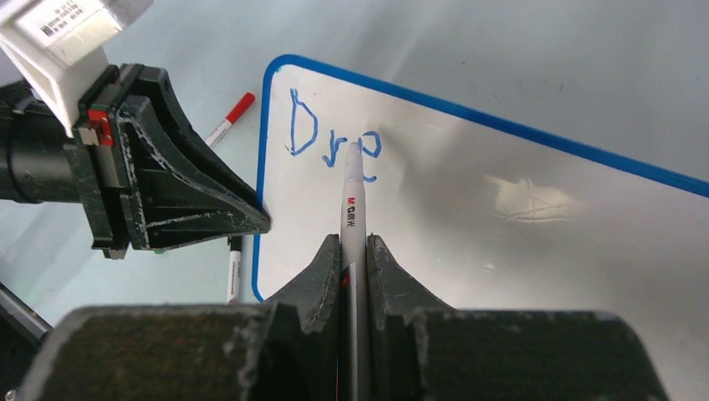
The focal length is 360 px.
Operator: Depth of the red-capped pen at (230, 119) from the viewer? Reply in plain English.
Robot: The distance between the lens and the red-capped pen at (230, 119) is 410 millimeters.
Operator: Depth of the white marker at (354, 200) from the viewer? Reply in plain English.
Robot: The distance between the lens and the white marker at (354, 200) is 148 millimeters.
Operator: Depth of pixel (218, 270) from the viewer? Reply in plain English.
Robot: The distance between the lens and pixel (218, 270) is 353 millimeters.
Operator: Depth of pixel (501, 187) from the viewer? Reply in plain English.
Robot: The distance between the lens and pixel (501, 187) is 191 millimeters.
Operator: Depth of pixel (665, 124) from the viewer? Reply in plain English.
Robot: The distance between the lens and pixel (665, 124) is 345 millimeters.
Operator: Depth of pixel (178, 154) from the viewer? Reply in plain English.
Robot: The distance between the lens and pixel (178, 154) is 214 millimeters.
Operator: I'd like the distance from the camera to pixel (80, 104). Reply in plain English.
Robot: The distance between the lens and pixel (80, 104) is 174 millimeters.
